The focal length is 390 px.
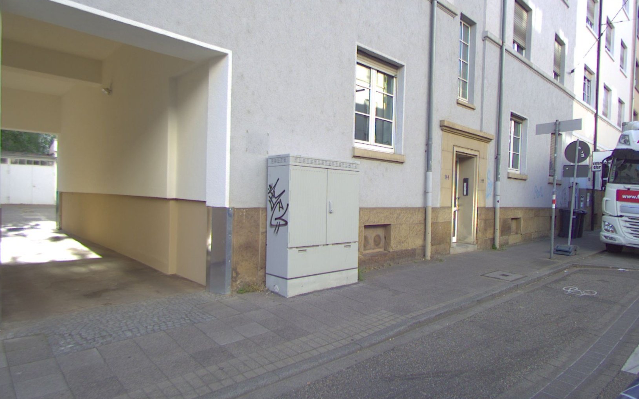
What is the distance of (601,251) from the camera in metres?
11.0

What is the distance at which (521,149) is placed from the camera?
1241 centimetres

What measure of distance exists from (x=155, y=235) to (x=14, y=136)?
3330 centimetres

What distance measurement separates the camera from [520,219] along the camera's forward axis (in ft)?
40.0

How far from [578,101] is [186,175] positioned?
54.1 feet

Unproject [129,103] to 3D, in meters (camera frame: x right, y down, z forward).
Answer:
(-3.71, -1.80, 7.61)

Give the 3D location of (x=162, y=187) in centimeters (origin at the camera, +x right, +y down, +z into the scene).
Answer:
(-254, -18, 634)

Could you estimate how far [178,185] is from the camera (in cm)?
623

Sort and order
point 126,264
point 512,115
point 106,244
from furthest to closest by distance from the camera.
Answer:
point 512,115 > point 106,244 > point 126,264

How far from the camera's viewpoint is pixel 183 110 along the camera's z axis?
6076 millimetres

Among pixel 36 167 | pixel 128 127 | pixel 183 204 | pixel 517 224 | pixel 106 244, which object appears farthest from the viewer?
pixel 36 167

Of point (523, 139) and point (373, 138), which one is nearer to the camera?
point (373, 138)

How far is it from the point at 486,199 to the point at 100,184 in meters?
9.65

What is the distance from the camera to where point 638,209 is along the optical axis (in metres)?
10.3

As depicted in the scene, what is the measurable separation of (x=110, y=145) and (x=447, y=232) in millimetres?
7755

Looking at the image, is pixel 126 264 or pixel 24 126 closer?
pixel 126 264

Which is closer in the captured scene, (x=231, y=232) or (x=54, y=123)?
(x=231, y=232)

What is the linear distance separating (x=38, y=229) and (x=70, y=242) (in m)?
4.11

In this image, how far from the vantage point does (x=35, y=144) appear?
1452 inches

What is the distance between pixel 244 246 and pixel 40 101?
1088cm

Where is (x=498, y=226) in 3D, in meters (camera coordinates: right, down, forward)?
(4.96, 0.73, 10.70)

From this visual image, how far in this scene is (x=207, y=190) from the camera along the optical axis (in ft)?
17.7

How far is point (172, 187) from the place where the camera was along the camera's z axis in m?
6.26
